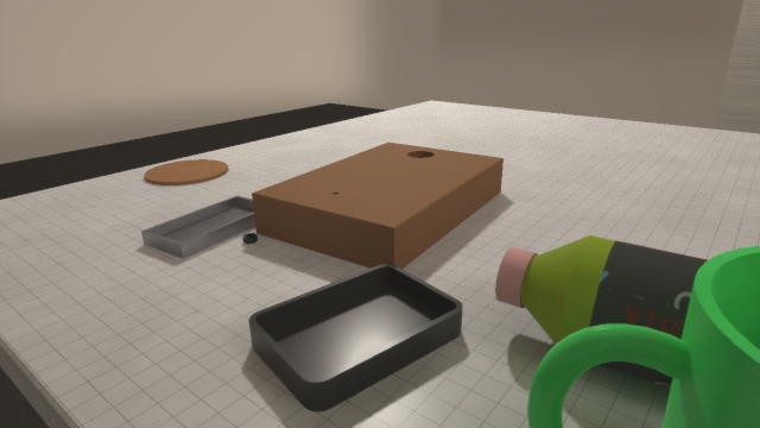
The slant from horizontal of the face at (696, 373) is 88 deg.
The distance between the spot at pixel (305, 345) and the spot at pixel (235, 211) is 21 centimetres.
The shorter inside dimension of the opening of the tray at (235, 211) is 4 centimetres.
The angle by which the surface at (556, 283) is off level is 63 deg.
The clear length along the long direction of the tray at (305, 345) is 9 centimetres.
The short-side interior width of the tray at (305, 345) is 6 centimetres.
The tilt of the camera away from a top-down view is 68 deg.
